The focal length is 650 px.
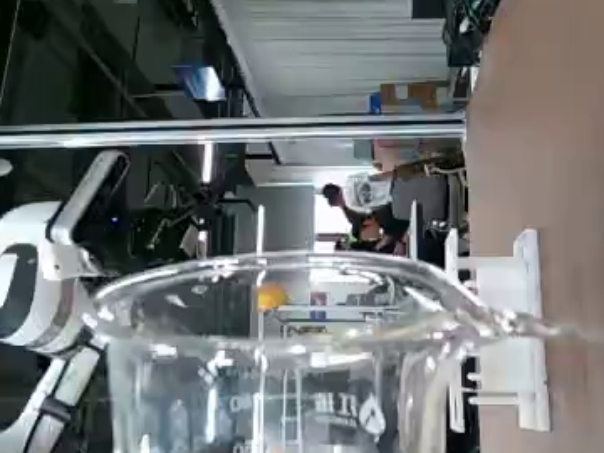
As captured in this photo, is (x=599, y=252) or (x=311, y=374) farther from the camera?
(x=599, y=252)

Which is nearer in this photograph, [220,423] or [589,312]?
[220,423]

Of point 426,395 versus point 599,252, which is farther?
point 599,252

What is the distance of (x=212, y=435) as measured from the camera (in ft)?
0.321

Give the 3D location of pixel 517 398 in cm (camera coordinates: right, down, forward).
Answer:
(24.1, 19.2, 71.4)

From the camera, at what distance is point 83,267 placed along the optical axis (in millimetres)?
497

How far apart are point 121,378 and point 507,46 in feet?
2.799

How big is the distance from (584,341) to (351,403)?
514mm

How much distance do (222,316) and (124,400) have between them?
0.039 m

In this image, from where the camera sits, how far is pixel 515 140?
814 mm

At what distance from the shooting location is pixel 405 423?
0.097 m

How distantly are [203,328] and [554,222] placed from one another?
1.877 feet

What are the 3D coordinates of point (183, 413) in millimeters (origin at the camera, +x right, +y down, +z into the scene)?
(-17, 28, 98)

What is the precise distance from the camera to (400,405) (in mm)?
96

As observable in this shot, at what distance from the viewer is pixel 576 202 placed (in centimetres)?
56.7

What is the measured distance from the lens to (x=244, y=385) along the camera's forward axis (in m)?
0.095

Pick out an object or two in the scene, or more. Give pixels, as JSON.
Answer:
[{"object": "small glass beaker", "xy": [296, 423]}]

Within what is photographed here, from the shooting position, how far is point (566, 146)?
59.5cm
